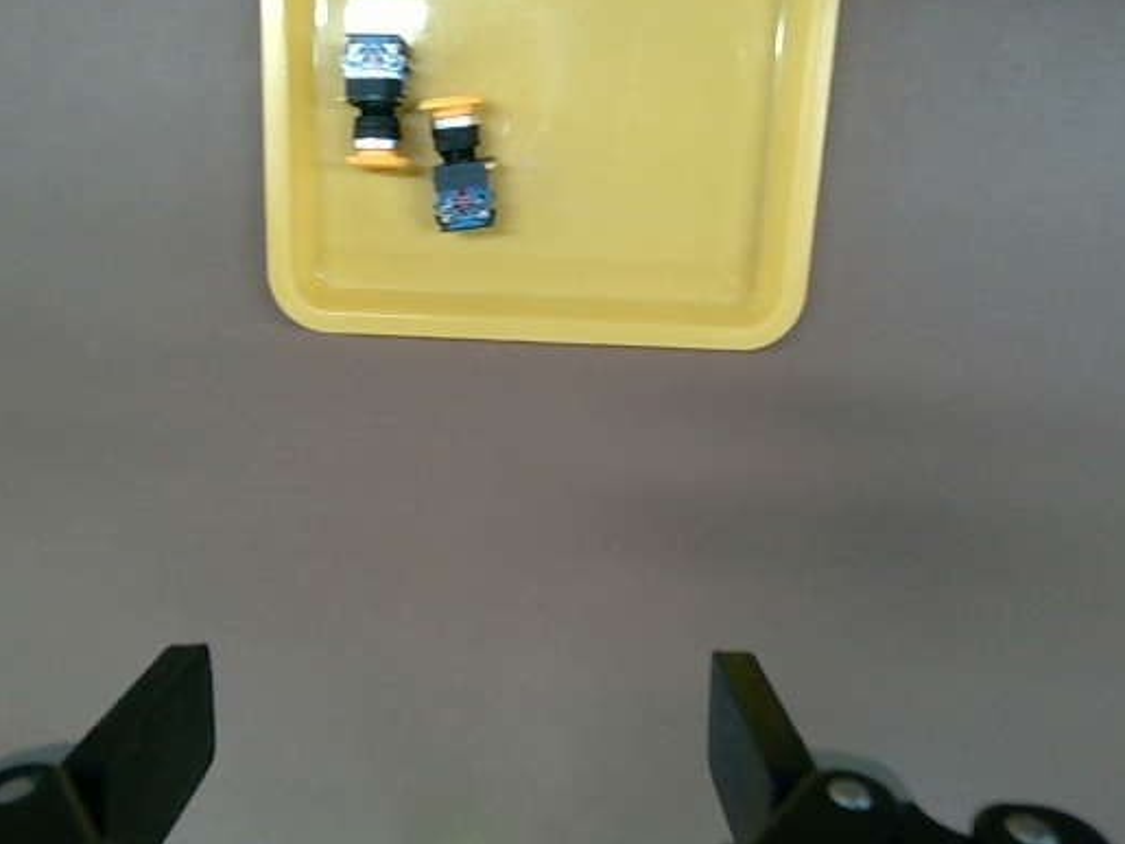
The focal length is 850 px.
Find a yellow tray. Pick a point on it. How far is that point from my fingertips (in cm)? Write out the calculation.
Where the fingertips would meet: at (469, 670), depth ≈ 16.4 cm
Yellow tray: at (638, 29), depth ≈ 51.7 cm
Forward = object depth − fingertip depth = 51.7 − 16.4 = 35.3 cm
Right of the fingertips ≈ 8.0 cm
Down from the fingertips ≈ -26.4 cm
Total distance = √(forward² + right² + down²) = √(35.3² + 8.0² + (-26.4)²) = 44.8 cm
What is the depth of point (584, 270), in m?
0.550
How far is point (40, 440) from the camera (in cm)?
58.1
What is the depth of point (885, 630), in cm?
60.2
